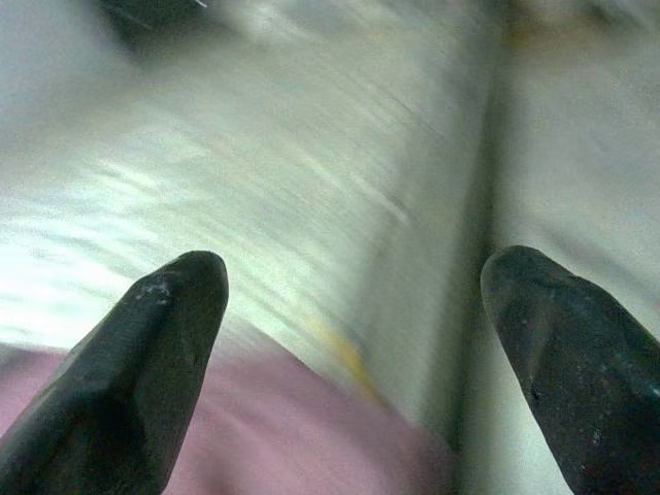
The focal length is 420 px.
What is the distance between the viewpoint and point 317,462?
0.21 m

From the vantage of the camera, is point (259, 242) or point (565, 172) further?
point (565, 172)

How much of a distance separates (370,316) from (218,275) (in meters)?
0.22

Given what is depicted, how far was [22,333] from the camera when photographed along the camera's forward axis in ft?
1.27

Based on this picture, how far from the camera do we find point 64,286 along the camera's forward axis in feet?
1.40

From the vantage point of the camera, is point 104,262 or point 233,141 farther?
point 233,141

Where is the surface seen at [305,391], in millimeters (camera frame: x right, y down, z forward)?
(-15, 84, 243)

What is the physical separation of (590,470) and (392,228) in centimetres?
31.1

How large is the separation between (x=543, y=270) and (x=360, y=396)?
0.20m

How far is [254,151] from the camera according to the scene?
1.653 ft

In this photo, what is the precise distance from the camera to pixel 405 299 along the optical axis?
1.164 ft

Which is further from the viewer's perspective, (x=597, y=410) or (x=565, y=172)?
(x=565, y=172)

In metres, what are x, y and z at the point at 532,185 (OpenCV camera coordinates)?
(0.441, -0.135, 0.919)

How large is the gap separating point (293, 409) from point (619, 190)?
2.831 ft

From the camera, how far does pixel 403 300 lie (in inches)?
13.80

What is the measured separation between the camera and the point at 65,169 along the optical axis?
0.76 metres

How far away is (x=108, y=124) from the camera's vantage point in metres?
0.89

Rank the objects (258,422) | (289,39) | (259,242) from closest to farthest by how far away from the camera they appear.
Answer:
(258,422)
(259,242)
(289,39)

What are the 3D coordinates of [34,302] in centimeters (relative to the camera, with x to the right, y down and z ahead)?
(-29.8, 5.6, 42.1)

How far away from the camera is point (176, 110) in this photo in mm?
779

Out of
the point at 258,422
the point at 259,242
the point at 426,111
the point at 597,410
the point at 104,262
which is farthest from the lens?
the point at 426,111

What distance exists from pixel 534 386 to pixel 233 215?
361 mm

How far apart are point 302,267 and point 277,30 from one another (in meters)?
0.91
